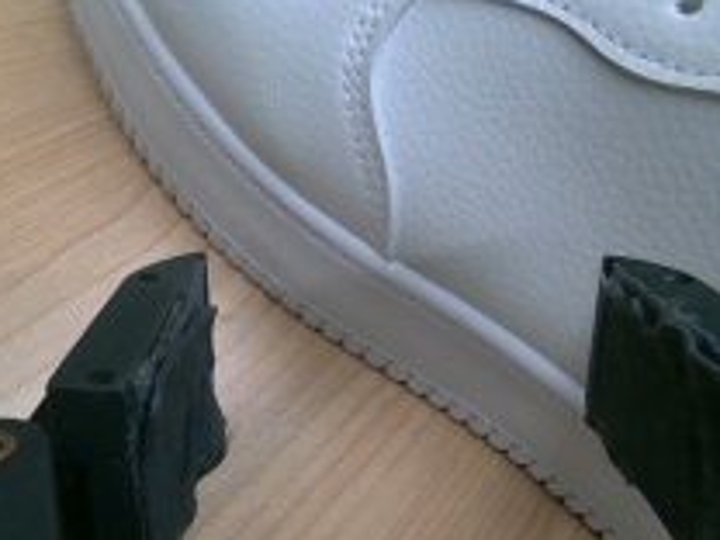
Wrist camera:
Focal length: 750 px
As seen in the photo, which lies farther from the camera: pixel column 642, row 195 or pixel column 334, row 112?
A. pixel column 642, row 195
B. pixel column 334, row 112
B
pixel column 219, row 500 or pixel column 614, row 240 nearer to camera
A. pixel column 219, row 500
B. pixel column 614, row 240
B
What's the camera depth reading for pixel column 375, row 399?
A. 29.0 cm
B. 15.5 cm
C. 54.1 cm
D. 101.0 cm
B
